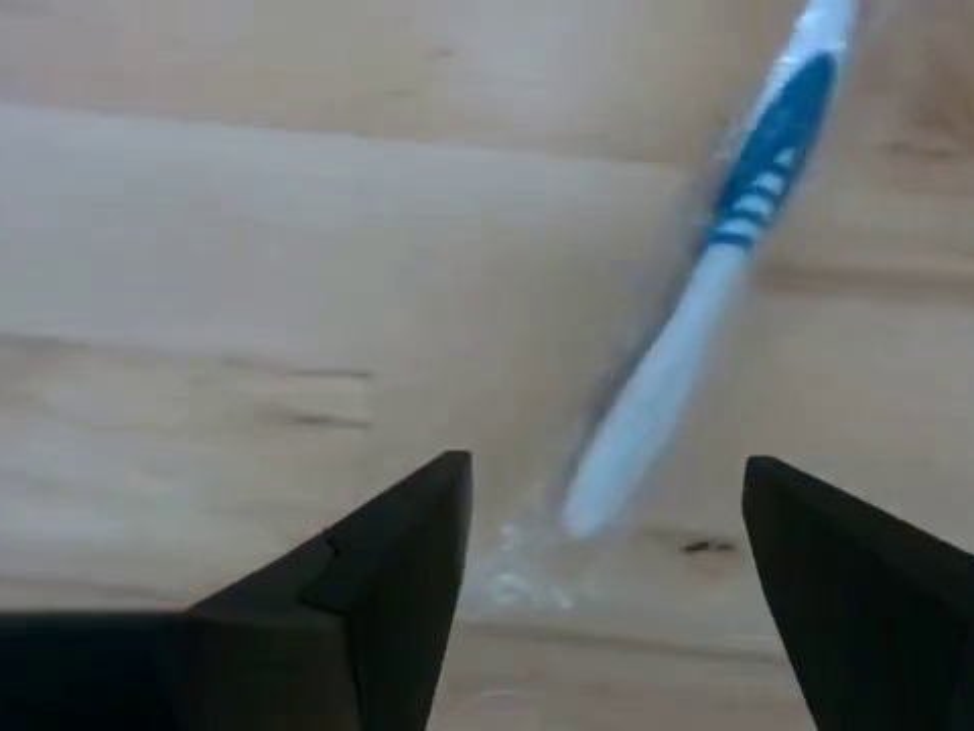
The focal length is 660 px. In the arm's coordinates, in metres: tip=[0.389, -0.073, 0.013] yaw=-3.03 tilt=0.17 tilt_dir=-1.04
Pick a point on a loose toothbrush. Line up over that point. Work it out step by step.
Loose toothbrush: pixel (709, 305)
Spot straight below the gripper: (606, 441)
Gap right in the picture ~ 0.018 m
Gap up in the picture ~ 0.027 m
Picture right, in the arm's axes = (cos(yaw), sin(yaw)) = (cos(-3.03), sin(-3.03)) = (-0.994, -0.111)
Picture up, in the arm's axes = (-sin(yaw), cos(yaw)) = (0.111, -0.994)
Move = gap right * picture right + gap up * picture up = 0.018 * (-0.994, -0.111) + 0.027 * (0.111, -0.994) = (-0.015, -0.029) m
Target = tip + move = (0.389, -0.073) + (-0.015, -0.029) = (0.374, -0.102) m
Length of the move = sqrt((-0.015)**2 + (-0.029)**2) = 0.033 m
Lined up already (within 0.02 m)? 0.033 >= 0.02, so no
